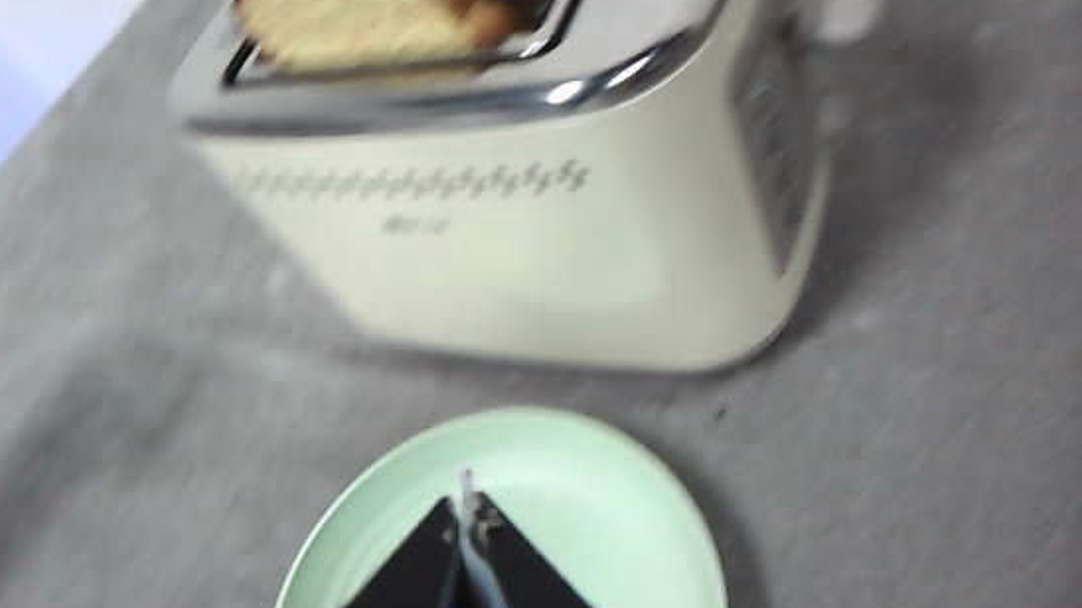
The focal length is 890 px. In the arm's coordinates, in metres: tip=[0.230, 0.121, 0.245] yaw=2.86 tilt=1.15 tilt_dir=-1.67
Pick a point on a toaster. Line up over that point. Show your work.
Toaster: at (597, 190)
Where the gripper would land: below the picture
Offset right in the picture ≈ 0.015 m
Offset up in the picture ≈ 0.179 m
Picture right, in the arm's axes = (cos(yaw), sin(yaw)) = (cos(2.86), sin(2.86)) = (-0.961, 0.278)
Picture up, in the arm's axes = (-sin(yaw), cos(yaw)) = (-0.278, -0.961)
Move = offset right * picture right + offset up * picture up = 0.015 * (-0.961, 0.278) + 0.179 * (-0.278, -0.961) = (-0.064, -0.168) m
Goal = tip + move = (0.230, 0.121) + (-0.064, -0.168) = (0.166, -0.047) m
Distance to move = sqrt((-0.064)^2 + (-0.168)^2) = 0.180 m
Lined up already (within 0.02 m)? 0.180 >= 0.02, so no
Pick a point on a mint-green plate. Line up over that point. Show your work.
Mint-green plate: at (597, 502)
Where the gripper would land: below the picture
Offset right in the picture ≈ -0.026 m
Offset up in the picture ≈ 0.145 m
Picture right, in the arm's axes = (cos(yaw), sin(yaw)) = (cos(2.86), sin(2.86)) = (-0.961, 0.278)
Picture up, in the arm's axes = (-sin(yaw), cos(yaw)) = (-0.278, -0.961)
Move = offset right * picture right + offset up * picture up = -0.026 * (-0.961, 0.278) + 0.145 * (-0.278, -0.961) = (-0.015, -0.147) m
Goal = tip + move = (0.230, 0.121) + (-0.015, -0.147) = (0.215, -0.026) m
Distance to move = sqrt((-0.015)^2 + (-0.147)^2) = 0.148 m
Lined up already (within 0.02 m)? 0.148 >= 0.02, so no
